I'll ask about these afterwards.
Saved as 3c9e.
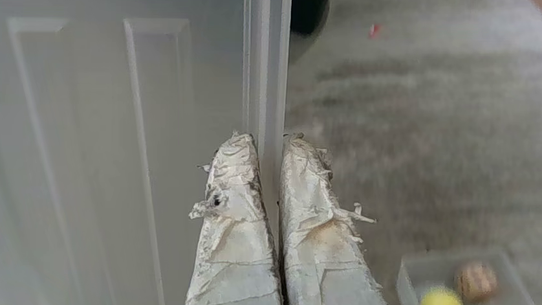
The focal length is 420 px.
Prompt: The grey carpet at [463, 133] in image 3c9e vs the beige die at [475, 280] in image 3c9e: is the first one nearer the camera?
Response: no

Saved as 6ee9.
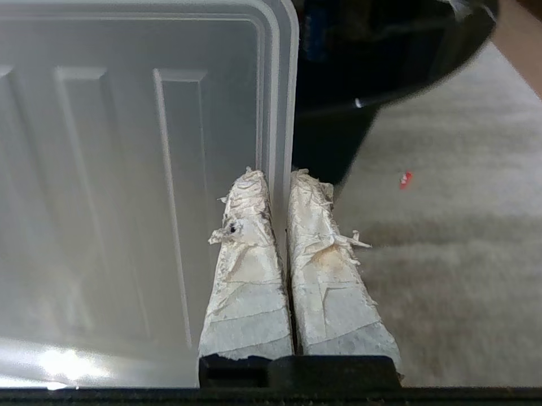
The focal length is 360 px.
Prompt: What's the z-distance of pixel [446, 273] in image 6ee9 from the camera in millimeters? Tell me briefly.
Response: Close to 804 millimeters.

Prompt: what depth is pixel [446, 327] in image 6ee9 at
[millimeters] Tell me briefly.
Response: Depth: 730 millimeters.

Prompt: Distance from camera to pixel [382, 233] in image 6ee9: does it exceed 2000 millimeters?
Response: no

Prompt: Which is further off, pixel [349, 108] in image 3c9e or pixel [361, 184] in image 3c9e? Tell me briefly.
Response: Pixel [349, 108] in image 3c9e is the more distant one.

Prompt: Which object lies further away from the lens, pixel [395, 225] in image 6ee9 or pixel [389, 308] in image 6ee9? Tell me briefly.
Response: Pixel [395, 225] in image 6ee9.

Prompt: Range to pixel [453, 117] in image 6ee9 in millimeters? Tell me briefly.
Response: About 1131 millimeters from the camera.

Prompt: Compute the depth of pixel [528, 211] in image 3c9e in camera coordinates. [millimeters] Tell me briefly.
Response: Approximately 871 millimeters.

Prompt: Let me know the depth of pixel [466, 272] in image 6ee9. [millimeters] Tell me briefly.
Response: About 805 millimeters.

